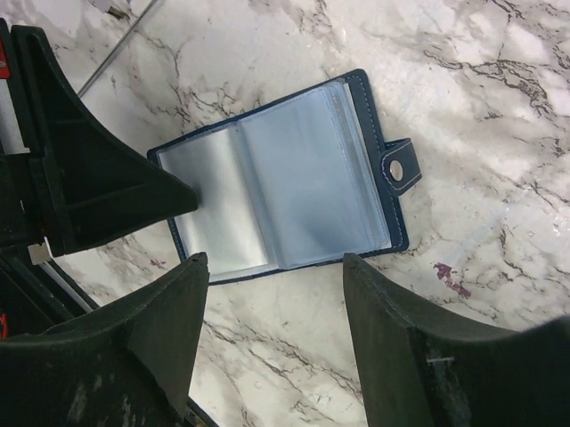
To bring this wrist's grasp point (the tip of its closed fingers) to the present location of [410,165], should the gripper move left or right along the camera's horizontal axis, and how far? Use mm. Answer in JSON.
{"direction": "right", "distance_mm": 65}

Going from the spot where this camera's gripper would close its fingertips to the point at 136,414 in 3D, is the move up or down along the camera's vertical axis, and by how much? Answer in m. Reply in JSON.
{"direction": "down", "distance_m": 0.027}

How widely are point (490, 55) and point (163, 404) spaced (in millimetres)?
204

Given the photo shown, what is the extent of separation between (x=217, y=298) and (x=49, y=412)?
0.199m

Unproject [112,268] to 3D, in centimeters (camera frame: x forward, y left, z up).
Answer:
(28.4, 14.3, -4.3)

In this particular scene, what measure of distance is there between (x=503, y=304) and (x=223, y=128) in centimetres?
19.6

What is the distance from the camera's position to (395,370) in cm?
7.8

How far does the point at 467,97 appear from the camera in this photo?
7.02 inches

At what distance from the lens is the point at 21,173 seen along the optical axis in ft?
0.488

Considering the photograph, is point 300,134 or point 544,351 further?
point 300,134

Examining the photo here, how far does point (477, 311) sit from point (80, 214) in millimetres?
220

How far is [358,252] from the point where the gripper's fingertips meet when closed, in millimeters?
78

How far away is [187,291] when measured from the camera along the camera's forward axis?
0.120 meters

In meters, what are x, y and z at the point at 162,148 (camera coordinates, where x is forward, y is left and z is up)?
(0.246, 0.088, 0.048)

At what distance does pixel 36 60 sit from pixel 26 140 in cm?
3.5

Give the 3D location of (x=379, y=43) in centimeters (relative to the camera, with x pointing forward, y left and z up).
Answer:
(18.8, -5.0, 9.4)

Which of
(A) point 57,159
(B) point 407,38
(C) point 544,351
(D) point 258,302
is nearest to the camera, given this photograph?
(C) point 544,351

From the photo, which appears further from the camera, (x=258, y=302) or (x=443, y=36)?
(x=258, y=302)

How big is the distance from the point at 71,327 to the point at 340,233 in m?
0.159

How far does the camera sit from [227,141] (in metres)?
0.228

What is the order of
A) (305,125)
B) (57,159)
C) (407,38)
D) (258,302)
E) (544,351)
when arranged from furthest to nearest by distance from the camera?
(258,302) > (305,125) > (407,38) > (57,159) > (544,351)

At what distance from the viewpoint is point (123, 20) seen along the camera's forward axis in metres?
0.239

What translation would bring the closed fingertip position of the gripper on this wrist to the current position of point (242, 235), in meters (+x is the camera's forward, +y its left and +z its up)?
(0.088, 0.025, 0.006)

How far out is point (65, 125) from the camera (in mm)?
160

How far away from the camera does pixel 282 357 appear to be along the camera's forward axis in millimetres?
243

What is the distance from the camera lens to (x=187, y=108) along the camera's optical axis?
0.768 feet
